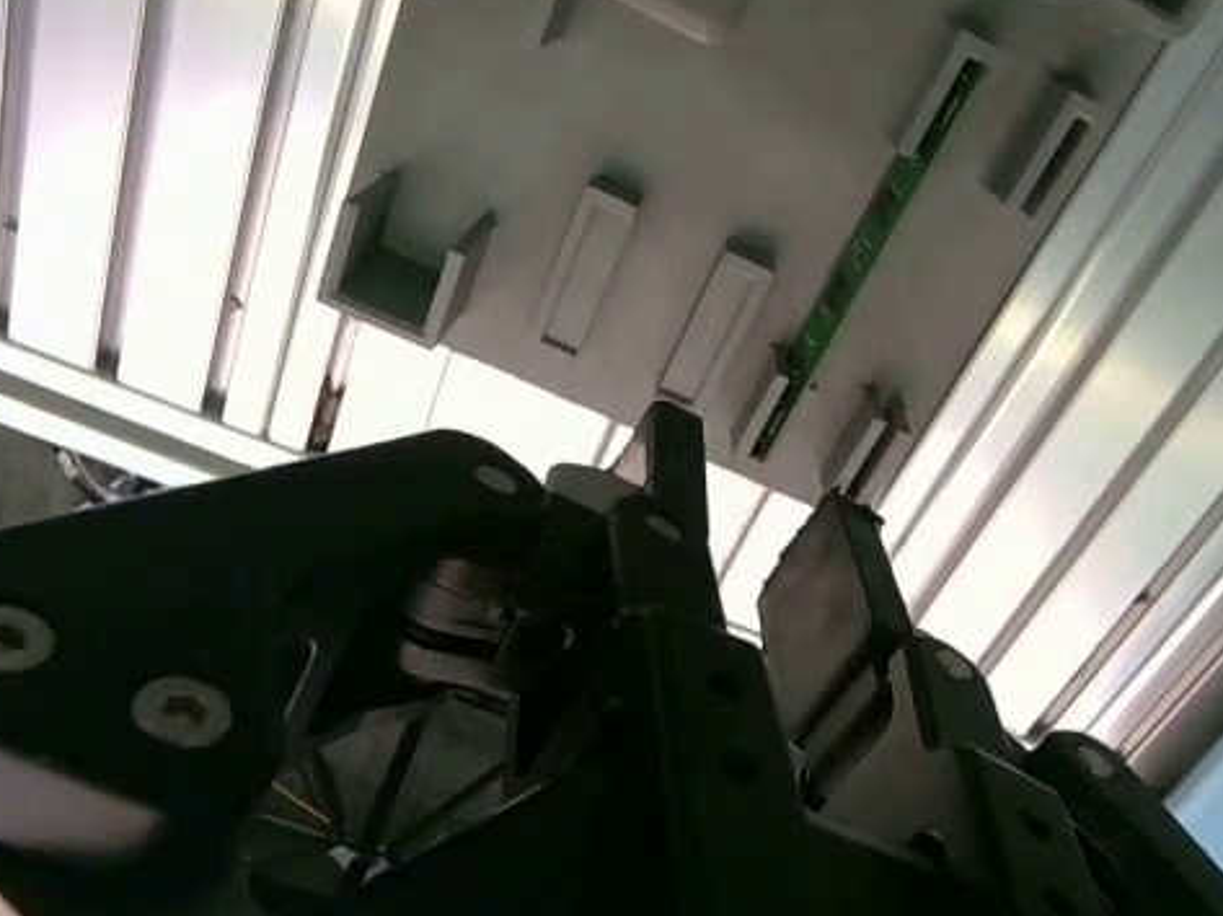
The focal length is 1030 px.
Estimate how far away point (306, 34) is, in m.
0.312
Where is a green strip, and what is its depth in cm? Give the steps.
Pixel: (802, 358)
Endpoints: (753, 445), (971, 61)
Apparent size = sqrt((971 - 753)**2 + (445 - 61)**2) = 442 px
True size ~ 13.1 cm
Depth = focal length * true size / apparent size = 1030 * 13.1 / 442 = 30.5 cm
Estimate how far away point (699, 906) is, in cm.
6.9
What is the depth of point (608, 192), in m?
0.316
